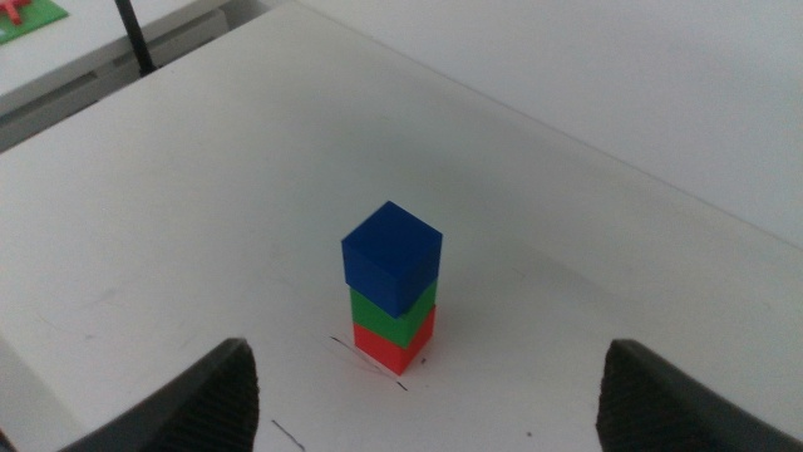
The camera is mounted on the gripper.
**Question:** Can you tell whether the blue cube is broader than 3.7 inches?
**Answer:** no

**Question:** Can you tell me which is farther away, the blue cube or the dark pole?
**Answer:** the dark pole

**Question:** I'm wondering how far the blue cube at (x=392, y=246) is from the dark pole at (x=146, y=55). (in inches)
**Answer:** 24.1 inches

